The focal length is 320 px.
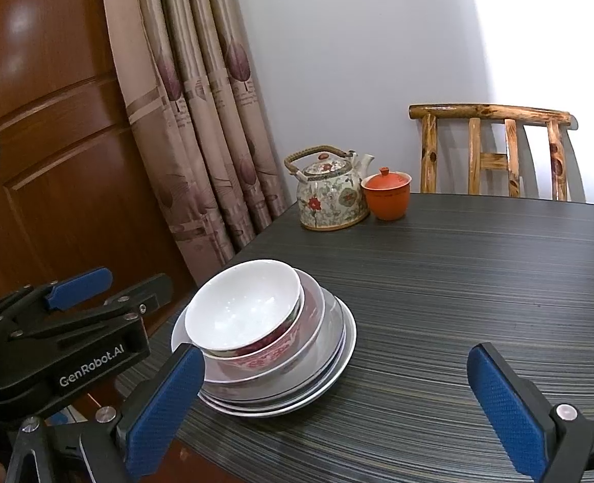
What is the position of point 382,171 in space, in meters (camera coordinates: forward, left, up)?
(0.518, -0.145, 0.120)

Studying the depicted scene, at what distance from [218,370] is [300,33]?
888 mm

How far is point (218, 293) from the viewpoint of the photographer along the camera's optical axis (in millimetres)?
304

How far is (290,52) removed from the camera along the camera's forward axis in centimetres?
82.2

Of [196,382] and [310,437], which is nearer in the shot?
[196,382]

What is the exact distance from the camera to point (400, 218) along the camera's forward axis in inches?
21.05

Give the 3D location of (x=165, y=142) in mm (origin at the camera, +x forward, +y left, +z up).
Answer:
(791, 370, 273)

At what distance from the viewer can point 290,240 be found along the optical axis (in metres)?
0.56

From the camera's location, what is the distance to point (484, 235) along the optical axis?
0.42 m

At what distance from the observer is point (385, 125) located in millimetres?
784

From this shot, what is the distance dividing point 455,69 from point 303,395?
750 mm

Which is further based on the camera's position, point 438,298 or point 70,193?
point 70,193

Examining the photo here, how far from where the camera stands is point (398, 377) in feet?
0.87

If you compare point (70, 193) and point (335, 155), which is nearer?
point (335, 155)

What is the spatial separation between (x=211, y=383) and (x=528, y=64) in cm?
83.3

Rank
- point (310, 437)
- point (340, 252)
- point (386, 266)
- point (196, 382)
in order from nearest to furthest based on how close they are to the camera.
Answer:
point (196, 382)
point (310, 437)
point (386, 266)
point (340, 252)

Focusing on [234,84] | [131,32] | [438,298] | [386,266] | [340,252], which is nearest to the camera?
[438,298]

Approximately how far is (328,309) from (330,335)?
0.02m

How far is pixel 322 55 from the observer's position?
2.551ft

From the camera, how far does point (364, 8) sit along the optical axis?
63.9 centimetres

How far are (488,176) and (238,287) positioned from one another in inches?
26.42

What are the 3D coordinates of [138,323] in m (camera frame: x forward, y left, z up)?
(0.121, 0.070, -0.034)

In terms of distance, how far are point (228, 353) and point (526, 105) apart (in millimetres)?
778
